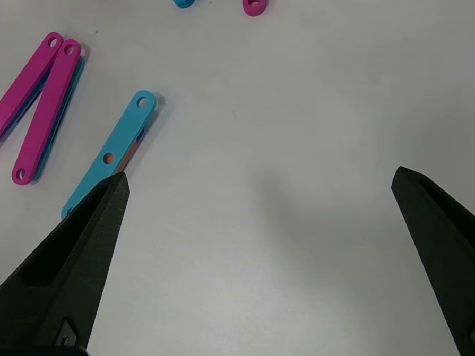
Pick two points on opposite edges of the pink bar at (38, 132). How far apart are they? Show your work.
Physical size: about 12.8 cm
Edges: (19, 184), (74, 40)
Size in pixels = sqrt((74 - 19)^2 + (184 - 40)^2) = 154 px
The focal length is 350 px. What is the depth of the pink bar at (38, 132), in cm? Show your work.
Distance = focal length * physical size / size in pixels = 350 * 12.8 / 154 = 29.1 cm
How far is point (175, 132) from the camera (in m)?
0.26
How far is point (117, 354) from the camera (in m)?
0.25
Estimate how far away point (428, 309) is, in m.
0.20
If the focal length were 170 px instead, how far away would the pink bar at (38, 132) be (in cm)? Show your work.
Distance = focal length * physical size / size in pixels = 170 * 12.8 / 154 = 14.1 cm
